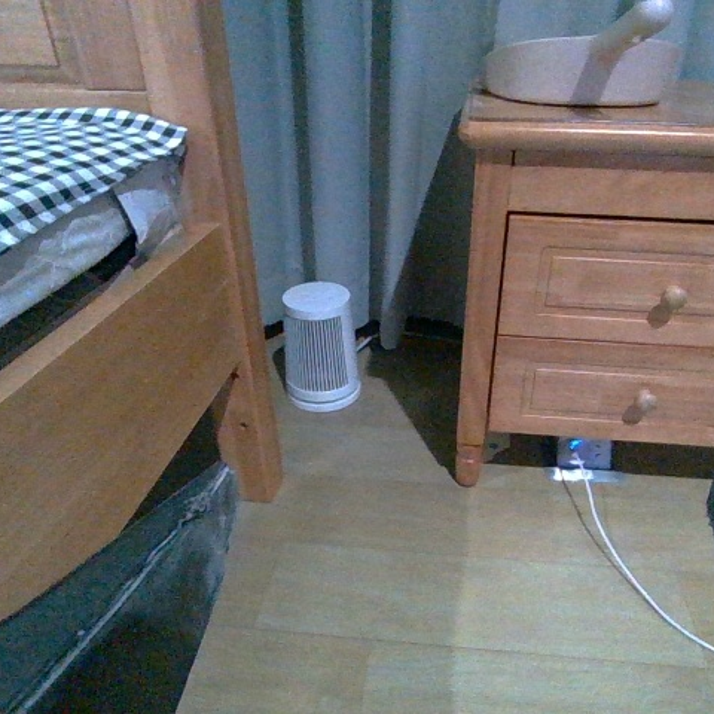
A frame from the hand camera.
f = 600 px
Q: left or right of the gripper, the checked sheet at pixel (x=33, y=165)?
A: Left, as far as I can tell.
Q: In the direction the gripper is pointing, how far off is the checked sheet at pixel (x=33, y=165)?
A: Estimated 0.341 metres.
